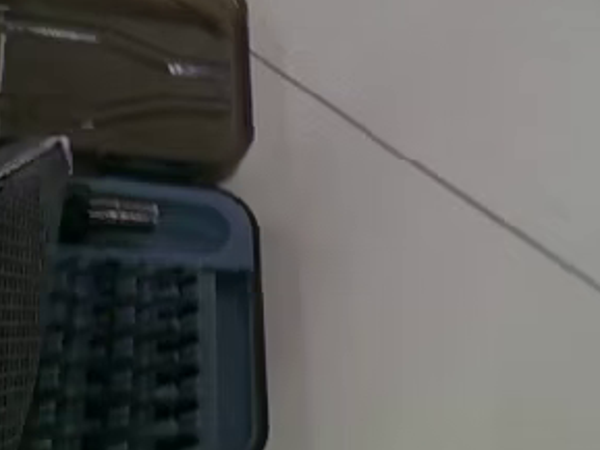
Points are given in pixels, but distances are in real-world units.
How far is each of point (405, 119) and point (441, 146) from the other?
0.052 feet

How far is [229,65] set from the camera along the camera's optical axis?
26.5 centimetres

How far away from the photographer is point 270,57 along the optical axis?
0.295 m

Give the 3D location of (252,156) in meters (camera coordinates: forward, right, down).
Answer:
(0.267, -0.016, -0.023)

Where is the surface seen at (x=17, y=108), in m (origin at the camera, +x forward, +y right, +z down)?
(0.232, -0.082, -0.034)

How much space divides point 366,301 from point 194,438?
0.244 feet

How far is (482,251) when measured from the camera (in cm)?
27.9

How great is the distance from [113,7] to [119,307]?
11.1 centimetres

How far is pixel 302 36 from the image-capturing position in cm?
30.6

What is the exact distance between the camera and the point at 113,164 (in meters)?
0.234

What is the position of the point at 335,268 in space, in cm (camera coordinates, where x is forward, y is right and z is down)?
(25.5, 1.0, 1.3)

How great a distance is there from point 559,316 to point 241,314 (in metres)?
0.112

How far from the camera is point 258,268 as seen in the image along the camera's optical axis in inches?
9.01

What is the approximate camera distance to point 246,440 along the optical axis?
20.7 cm

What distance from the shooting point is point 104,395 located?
0.628 ft

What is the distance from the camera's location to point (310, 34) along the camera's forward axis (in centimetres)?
30.8

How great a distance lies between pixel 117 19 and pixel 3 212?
0.196 m

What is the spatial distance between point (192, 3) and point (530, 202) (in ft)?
0.454
